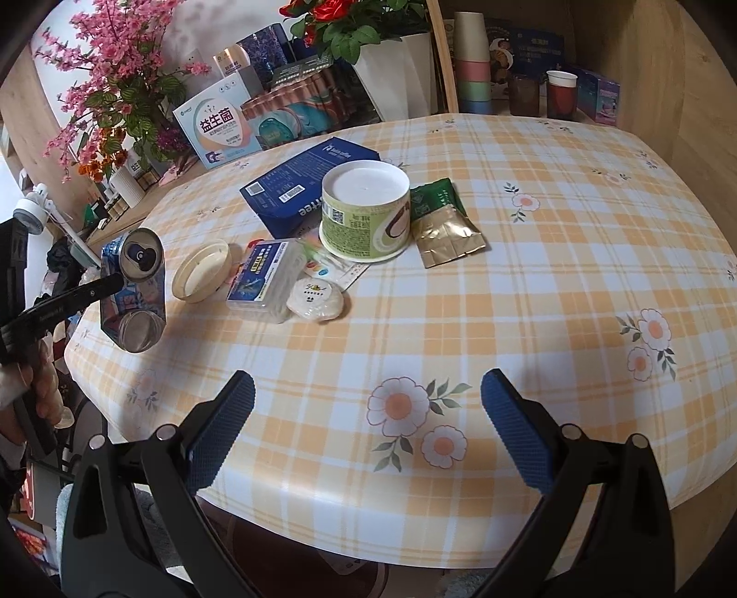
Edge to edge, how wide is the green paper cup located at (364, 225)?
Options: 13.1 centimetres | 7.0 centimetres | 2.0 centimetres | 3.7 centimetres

7.0 centimetres

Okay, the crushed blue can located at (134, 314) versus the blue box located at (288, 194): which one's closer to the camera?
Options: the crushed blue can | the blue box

the crushed blue can

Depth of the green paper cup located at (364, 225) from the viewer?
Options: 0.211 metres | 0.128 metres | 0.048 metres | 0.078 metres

0.211 metres

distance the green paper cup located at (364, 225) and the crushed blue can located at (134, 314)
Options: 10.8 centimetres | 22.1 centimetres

22.1 centimetres

